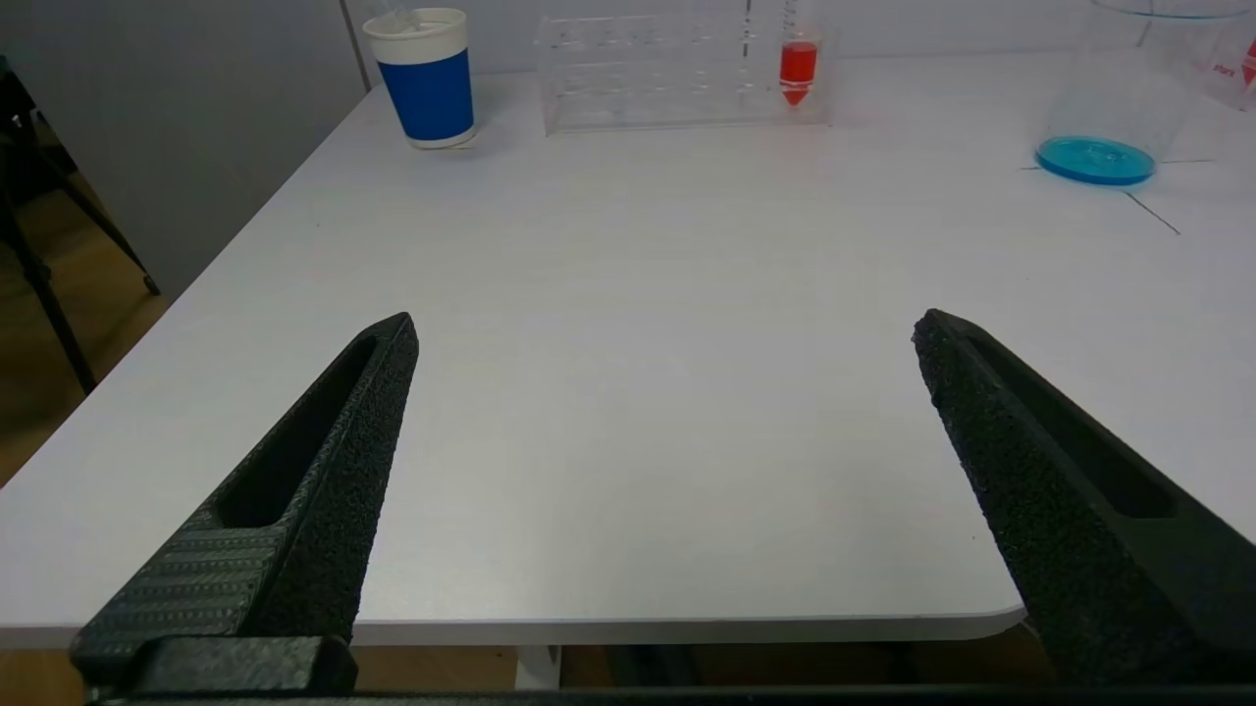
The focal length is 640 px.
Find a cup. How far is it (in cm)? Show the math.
Pixel: (416, 35)
Edge pixels: (385, 82), (469, 74)
Size in pixels = sqrt((469 - 385)^2 + (82 - 74)^2) = 84 px
Actual size: about 6.5 cm
Depth = focal length * actual size / size in pixels = 640 * 6.5 / 84 = 49.5 cm
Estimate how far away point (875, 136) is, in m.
0.50
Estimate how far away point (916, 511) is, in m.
0.24
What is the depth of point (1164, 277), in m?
0.34
